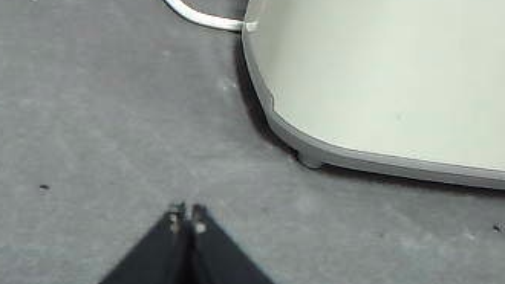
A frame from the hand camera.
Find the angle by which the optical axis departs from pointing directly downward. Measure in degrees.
55

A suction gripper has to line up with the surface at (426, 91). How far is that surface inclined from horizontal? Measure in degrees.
88

